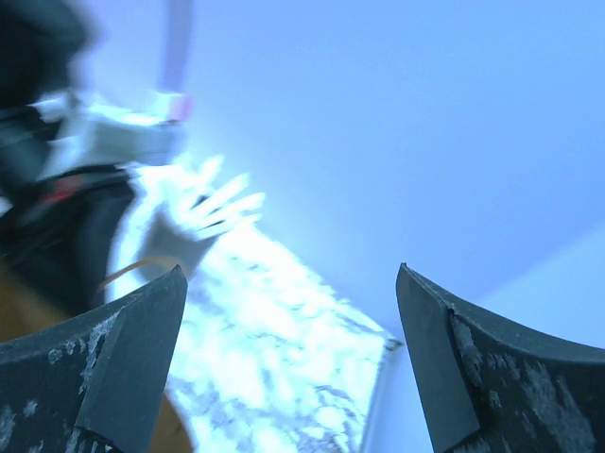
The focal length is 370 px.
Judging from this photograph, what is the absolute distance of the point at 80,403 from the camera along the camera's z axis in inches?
3.14

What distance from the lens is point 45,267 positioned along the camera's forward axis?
0.840 feet

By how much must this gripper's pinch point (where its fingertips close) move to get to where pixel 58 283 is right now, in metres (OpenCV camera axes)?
(-0.169, 0.020, 0.112)

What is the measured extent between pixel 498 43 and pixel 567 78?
106 mm

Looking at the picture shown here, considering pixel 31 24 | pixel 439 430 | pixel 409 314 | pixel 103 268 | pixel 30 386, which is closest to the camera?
pixel 30 386

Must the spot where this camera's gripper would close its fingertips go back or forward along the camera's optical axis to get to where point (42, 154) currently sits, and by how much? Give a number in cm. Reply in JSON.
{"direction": "forward", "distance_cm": 8.6}

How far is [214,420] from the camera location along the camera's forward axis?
553 millimetres

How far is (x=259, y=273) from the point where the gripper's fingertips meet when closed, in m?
0.634

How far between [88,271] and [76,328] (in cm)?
19.8

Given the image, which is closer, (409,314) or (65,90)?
(409,314)

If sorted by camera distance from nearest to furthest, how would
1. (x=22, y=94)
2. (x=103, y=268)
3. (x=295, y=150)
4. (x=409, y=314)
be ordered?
(x=409, y=314) < (x=22, y=94) < (x=103, y=268) < (x=295, y=150)

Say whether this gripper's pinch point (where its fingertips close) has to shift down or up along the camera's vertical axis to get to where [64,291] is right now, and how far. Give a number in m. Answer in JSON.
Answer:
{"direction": "down", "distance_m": 0.025}

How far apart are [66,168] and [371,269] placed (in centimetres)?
66.3

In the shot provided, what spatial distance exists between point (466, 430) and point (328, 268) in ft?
2.510

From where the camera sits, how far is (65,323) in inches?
3.64

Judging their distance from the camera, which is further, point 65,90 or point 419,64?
point 419,64

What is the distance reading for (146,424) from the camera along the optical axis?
0.111m

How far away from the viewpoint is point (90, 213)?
23.9 cm

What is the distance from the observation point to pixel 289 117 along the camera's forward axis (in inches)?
26.99

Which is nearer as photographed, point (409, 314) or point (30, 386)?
point (30, 386)

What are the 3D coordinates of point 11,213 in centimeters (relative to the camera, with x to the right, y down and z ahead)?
(-18.1, -0.9, 22.7)

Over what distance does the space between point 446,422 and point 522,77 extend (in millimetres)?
574

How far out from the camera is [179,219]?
54.1 cm

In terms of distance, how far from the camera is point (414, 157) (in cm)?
64.3

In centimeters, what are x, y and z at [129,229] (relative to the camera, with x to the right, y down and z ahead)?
(-31.5, 0.2, 66.5)

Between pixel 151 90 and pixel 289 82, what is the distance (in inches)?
12.23

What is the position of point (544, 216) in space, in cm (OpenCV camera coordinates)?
(40.3, -2.0, 61.9)
